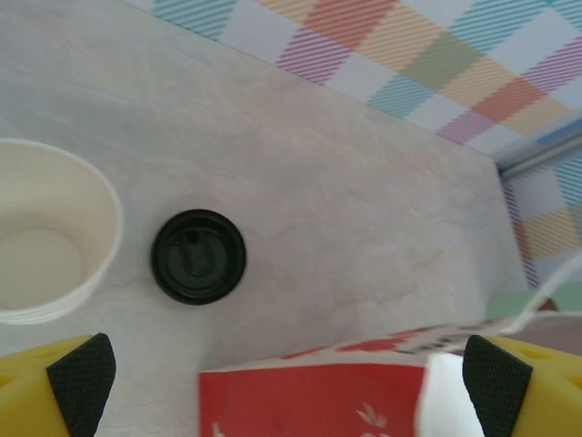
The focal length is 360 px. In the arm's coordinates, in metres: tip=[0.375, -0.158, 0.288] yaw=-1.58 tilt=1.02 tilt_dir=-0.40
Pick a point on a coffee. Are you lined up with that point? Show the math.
Coffee: at (198, 256)
Where the gripper would land if lowered vertically: (122, 382)
Offset right in the image ~ 0.047 m
Offset up in the image ~ 0.113 m
Image right, in the arm's axes = (cos(yaw), sin(yaw)) = (cos(-1.58), sin(-1.58)) = (-0.009, -1.000)
Image up, in the arm's axes = (-sin(yaw), cos(yaw)) = (1.000, -0.009)
Move = offset right * image right + offset up * image up = 0.047 * (-0.009, -1.000) + 0.113 * (1.000, -0.009) = (0.113, -0.048) m
Goal = tip + move = (0.375, -0.158) + (0.113, -0.048) = (0.488, -0.206) m
Distance to move = sqrt(0.113**2 + (-0.048)**2) = 0.123 m
Lined up (within 0.02 m)? 0.123 >= 0.02, so no
